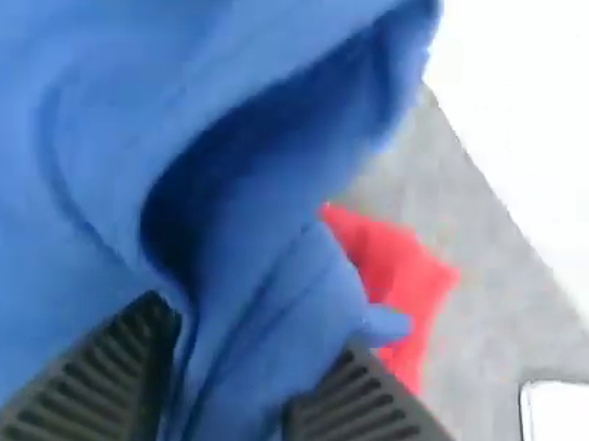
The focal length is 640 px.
[request] At what distance from the camera does the crumpled bright-red shirt @ (399, 278) appear? A rough figure will do.
[reply] Around 32 cm.
[request] At what distance from the camera does the surface at (424, 433) appear? A rough figure will do.
[reply] Around 9 cm.
[request] At what distance from the camera does the surface at (536, 328) appear? A rough figure will do.
[reply] Around 36 cm.
[request] At what distance from the camera does the surface at (416, 143) appear? A rough figure will do.
[reply] Around 37 cm.
[request] At what distance from the camera does the surface at (510, 320) appear? A rough figure will do.
[reply] Around 36 cm.
[request] At what distance from the camera does the surface at (92, 387) appear? A rough figure will do.
[reply] Around 10 cm.
